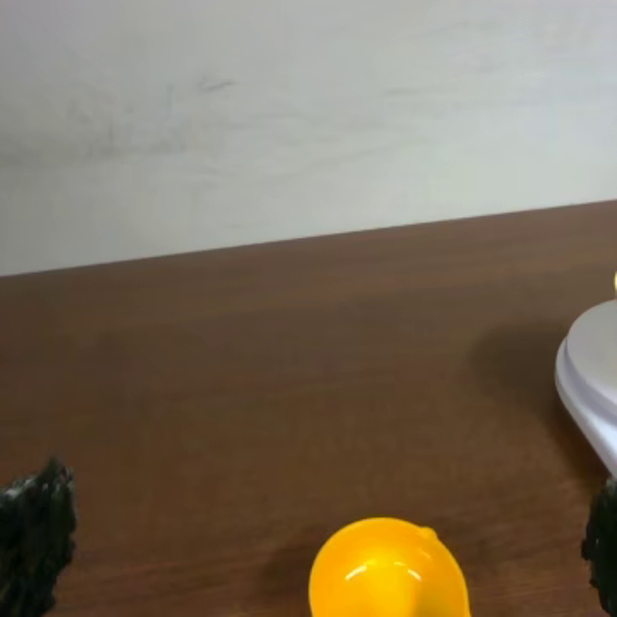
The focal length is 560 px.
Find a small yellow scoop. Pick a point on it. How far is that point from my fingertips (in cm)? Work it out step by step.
Where the fingertips would meet: at (334, 506), depth ≈ 9.5 cm
Small yellow scoop: at (386, 573), depth ≈ 24.1 cm
Forward = object depth − fingertip depth = 24.1 − 9.5 = 14.6 cm
Right of the fingertips ≈ 2.1 cm
Down from the fingertips ≈ 8.1 cm
Distance = √(forward² + right² + down²) = √(14.6² + 2.1² + 8.1²) = 16.8 cm
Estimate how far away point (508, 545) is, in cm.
27.3
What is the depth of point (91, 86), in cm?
52.6
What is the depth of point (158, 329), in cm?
48.2
